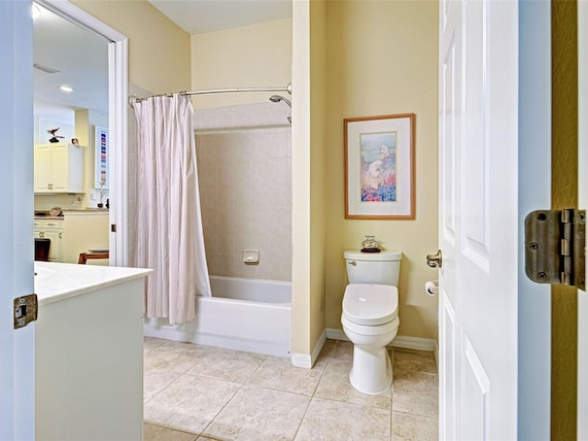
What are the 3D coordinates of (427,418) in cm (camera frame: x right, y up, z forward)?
(65, -97, 168)

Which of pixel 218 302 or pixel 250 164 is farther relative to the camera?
pixel 250 164

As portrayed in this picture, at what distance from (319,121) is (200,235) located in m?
1.25

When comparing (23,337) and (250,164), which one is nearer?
(23,337)

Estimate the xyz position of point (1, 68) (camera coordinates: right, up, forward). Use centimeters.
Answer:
(-50, 26, 55)

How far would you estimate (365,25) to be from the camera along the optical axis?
2591 millimetres

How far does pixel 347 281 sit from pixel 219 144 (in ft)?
5.70

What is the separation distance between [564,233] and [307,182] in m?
1.80

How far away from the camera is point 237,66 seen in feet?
10.2

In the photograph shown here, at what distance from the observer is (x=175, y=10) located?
2.81 meters

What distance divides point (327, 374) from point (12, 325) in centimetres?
185

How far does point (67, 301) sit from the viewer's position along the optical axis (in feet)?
3.17

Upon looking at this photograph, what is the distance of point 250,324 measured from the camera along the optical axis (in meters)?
2.37

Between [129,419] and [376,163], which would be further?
[376,163]

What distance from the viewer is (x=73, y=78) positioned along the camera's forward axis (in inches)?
158

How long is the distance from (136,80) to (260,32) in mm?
1195

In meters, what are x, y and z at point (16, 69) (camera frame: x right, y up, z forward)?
(-0.50, 0.27, 0.59)

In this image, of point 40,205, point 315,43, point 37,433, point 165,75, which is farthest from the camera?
point 40,205

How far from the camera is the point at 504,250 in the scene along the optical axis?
474 millimetres

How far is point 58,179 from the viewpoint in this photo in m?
5.17

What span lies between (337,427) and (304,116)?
173cm

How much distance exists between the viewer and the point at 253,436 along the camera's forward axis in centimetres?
153

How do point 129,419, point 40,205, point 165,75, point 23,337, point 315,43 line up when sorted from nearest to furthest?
1. point 23,337
2. point 129,419
3. point 315,43
4. point 165,75
5. point 40,205
